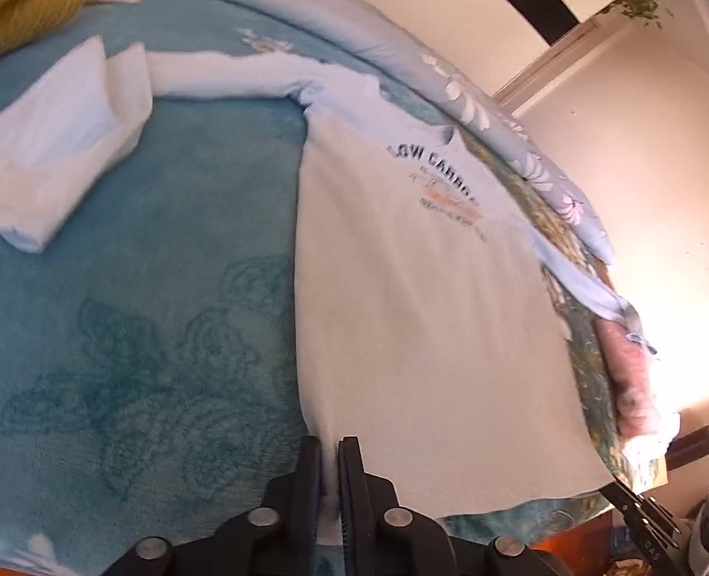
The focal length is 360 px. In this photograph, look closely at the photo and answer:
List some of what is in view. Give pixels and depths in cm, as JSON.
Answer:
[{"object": "pale blue long-sleeved shirt", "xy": [412, 314], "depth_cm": 21.0}, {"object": "bed", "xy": [54, 361], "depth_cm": 8.9}, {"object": "folded white garment", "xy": [43, 168], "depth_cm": 11.3}]

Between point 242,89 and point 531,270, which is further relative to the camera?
point 531,270

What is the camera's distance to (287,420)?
0.436 feet

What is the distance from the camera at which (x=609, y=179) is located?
2.185m

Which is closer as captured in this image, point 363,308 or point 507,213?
point 363,308

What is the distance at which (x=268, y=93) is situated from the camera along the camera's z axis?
0.873ft

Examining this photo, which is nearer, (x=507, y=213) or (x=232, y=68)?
(x=232, y=68)

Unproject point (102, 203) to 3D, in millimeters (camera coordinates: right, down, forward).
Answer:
(-112, -44, 132)

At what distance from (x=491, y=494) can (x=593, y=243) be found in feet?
3.619

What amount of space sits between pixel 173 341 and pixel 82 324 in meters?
0.036

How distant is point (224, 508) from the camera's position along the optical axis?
9.9 centimetres

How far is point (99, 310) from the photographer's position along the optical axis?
109mm

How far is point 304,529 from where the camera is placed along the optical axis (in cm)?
6.8

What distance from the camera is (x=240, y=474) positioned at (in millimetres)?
110

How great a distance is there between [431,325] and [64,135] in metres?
0.229

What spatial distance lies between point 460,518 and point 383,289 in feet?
0.448

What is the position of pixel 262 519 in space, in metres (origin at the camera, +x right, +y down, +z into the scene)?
(-0.020, 0.051, 0.066)

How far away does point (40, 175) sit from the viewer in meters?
0.111
